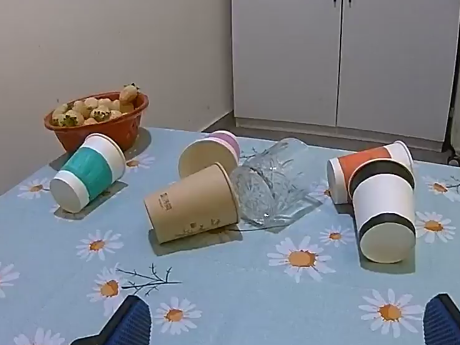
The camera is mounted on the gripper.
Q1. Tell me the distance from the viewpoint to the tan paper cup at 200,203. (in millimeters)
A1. The depth is 375 mm.

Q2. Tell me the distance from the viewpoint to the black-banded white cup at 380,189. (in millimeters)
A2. The depth is 370 mm.

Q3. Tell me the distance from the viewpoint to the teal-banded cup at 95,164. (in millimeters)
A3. The depth is 441 mm.

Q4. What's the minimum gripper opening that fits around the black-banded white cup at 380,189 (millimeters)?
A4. Probably around 59 mm.

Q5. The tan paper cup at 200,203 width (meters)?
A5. Close to 0.058 m.

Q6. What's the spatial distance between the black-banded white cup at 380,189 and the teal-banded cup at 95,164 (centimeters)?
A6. It comes to 34.1 cm.

